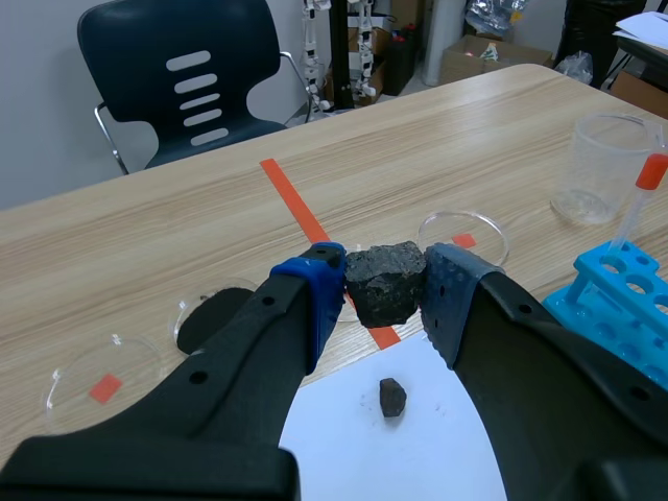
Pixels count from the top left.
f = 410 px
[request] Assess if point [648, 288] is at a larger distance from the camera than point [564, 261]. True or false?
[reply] false
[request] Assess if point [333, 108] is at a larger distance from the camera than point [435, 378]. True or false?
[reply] true
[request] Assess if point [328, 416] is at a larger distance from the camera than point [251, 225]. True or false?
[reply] false
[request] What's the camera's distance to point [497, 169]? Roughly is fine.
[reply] 0.51 m
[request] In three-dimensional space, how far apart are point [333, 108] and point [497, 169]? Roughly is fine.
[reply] 1.76 m
